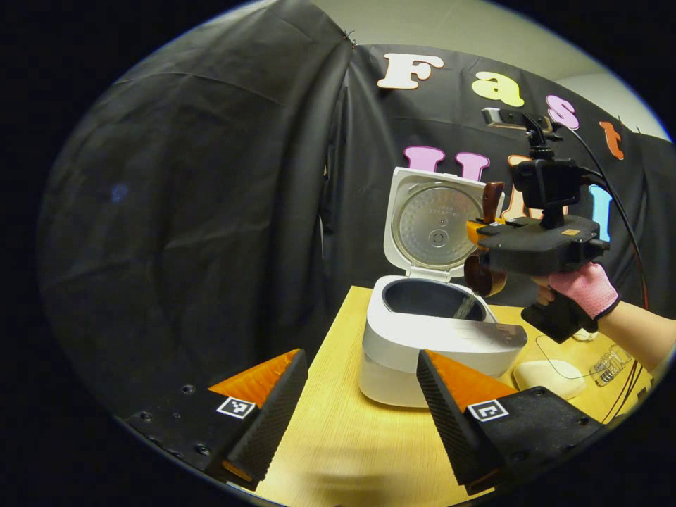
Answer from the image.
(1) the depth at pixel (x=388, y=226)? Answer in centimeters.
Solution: About 44.7 cm
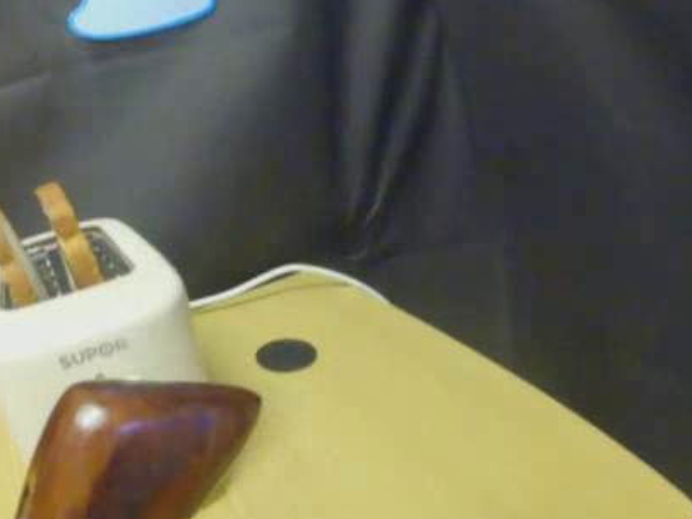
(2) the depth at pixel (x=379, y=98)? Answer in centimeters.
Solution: About 72.7 cm
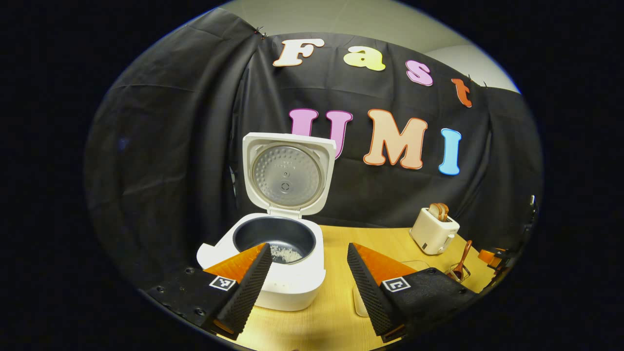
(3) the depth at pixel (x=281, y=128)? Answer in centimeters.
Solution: About 71.0 cm
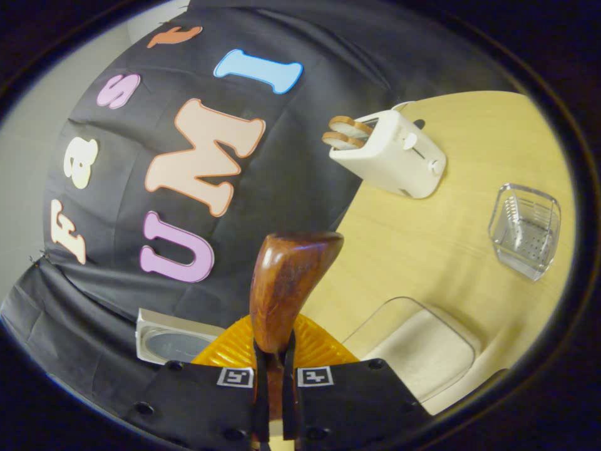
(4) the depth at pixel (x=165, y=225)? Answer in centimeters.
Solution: About 55.0 cm
